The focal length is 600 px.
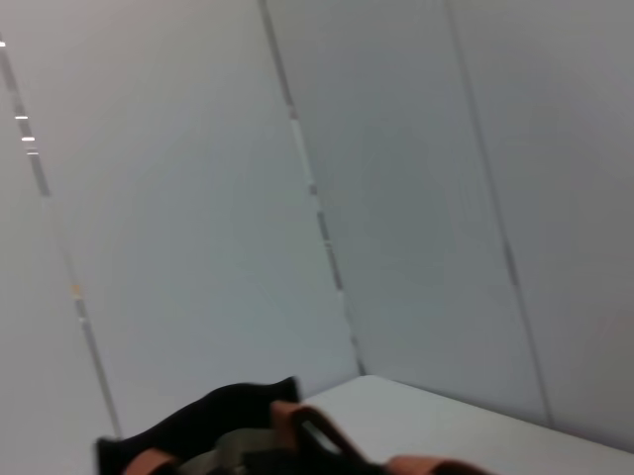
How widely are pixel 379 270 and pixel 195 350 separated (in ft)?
1.005

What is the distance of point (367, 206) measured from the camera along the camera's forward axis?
90.1 centimetres

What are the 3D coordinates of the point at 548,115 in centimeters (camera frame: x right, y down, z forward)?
(21.9, -12.1, 59.1)

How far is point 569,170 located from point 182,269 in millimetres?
570

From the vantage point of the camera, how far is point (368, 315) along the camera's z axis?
3.220 feet

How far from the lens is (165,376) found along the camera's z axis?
0.894 m

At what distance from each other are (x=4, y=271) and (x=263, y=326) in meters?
0.377

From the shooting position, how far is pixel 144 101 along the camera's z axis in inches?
35.51

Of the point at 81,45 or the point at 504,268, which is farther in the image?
the point at 81,45

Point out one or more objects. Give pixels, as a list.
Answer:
- bag [197,429]

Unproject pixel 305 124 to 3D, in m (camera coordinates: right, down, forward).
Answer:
(-0.030, -0.191, 0.995)

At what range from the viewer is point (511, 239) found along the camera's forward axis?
673mm

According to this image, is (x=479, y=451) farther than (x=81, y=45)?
No

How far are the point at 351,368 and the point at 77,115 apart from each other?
1.936ft

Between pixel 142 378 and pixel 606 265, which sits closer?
pixel 606 265

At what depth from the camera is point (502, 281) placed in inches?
27.55

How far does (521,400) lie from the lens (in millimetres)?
724

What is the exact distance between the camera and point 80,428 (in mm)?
839
